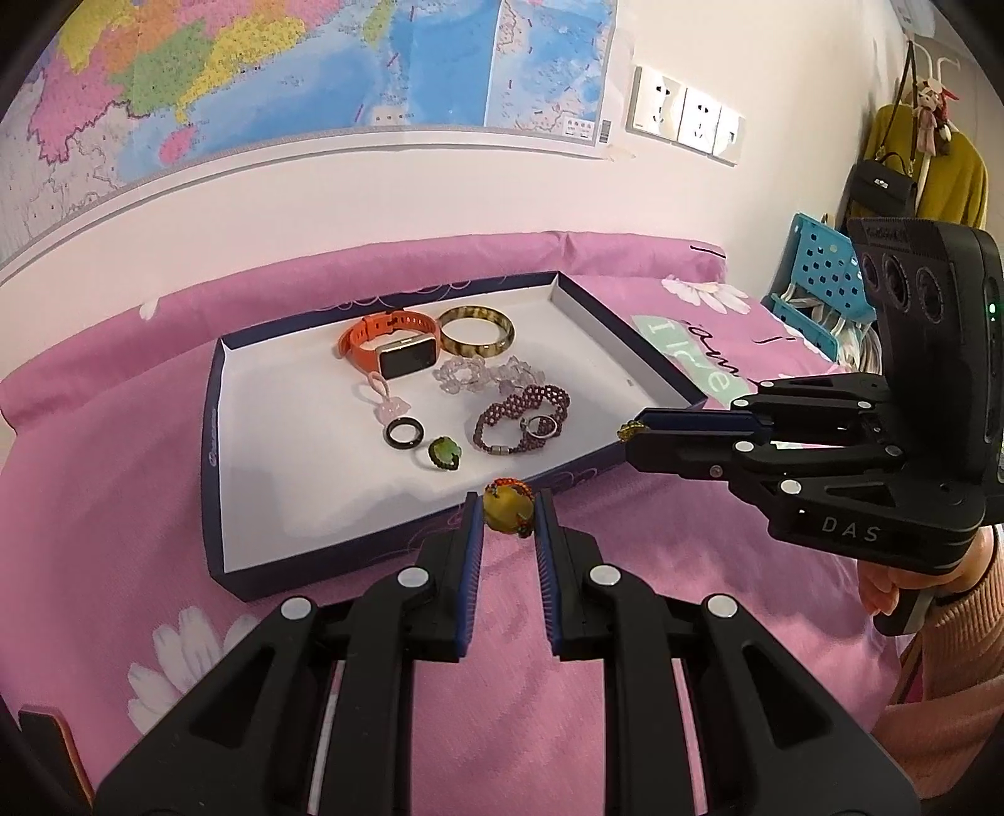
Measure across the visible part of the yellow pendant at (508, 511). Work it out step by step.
Actual span ≈ 1.9 cm
Endpoints: (508, 478), (508, 534)
Span in the image = 534 - 478 = 56 px
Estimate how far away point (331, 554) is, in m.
0.138
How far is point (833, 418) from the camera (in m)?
0.122
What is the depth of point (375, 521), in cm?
17.7
